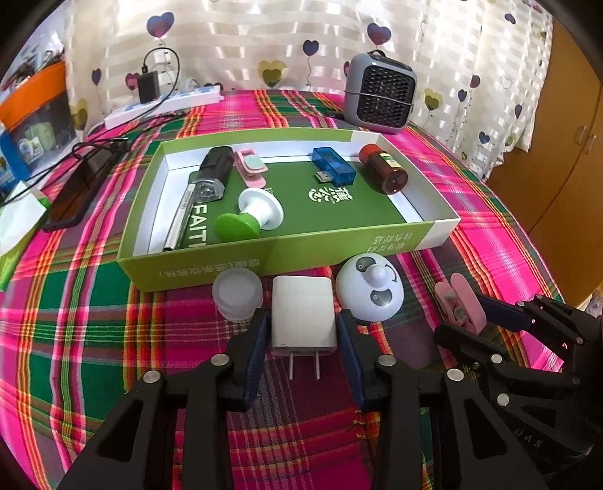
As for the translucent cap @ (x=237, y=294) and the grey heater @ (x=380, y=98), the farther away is the grey heater.
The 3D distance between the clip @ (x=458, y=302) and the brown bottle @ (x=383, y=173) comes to 5.2 inches.
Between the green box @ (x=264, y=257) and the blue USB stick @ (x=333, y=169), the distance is 4.8 inches.
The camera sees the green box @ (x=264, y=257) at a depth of 4.9 inches.
